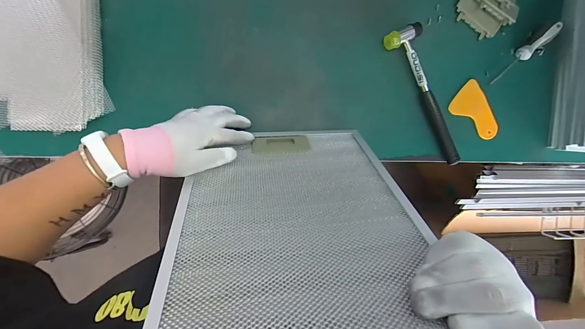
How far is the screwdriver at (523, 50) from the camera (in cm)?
47.6
